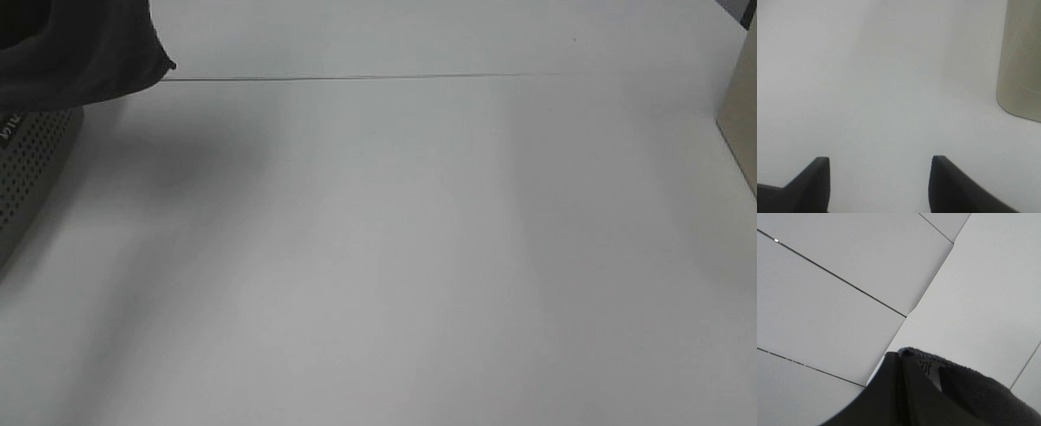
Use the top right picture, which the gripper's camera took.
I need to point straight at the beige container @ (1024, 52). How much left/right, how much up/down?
right 168 mm, up 22 mm

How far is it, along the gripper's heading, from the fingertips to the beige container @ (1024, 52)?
198 mm

